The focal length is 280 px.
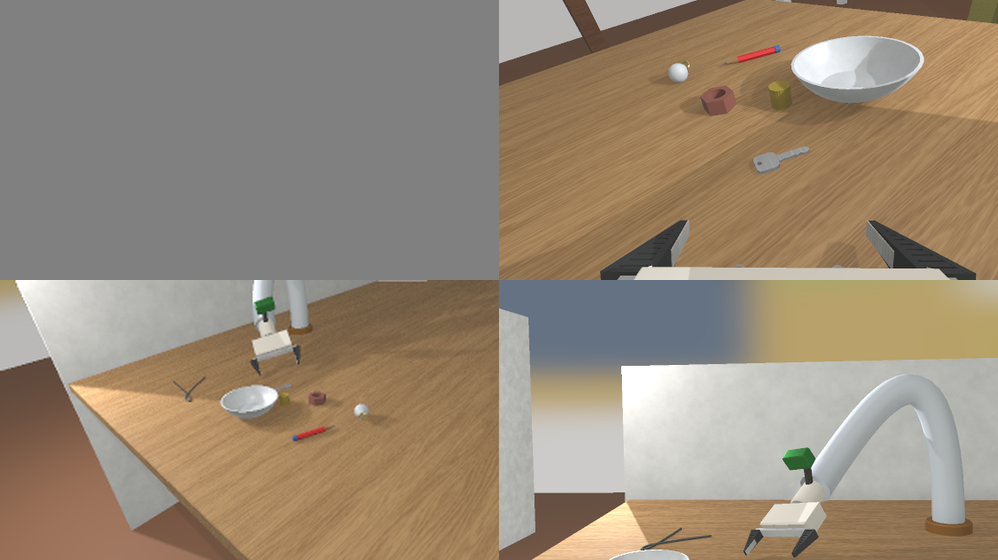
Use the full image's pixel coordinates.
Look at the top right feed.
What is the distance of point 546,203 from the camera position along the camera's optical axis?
23.8 cm

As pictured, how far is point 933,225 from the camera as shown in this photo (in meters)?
0.158

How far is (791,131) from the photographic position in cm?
25.1

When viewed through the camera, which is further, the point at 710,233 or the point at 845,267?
the point at 710,233

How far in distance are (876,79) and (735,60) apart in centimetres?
19.2

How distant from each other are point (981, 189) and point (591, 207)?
276mm

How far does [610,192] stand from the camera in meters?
0.234

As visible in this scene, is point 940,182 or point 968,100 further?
point 968,100

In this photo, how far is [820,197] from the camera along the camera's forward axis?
189 millimetres

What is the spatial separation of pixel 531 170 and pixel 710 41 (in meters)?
0.337

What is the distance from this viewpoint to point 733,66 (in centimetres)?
39.3

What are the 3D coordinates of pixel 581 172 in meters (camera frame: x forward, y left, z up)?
(0.262, 0.155, -0.030)

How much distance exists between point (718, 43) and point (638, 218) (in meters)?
0.357

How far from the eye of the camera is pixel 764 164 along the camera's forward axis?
0.220m

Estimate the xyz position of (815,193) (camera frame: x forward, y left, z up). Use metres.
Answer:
(0.192, -0.047, -0.037)

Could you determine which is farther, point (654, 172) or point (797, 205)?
point (654, 172)

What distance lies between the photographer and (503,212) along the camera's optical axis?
0.239 m

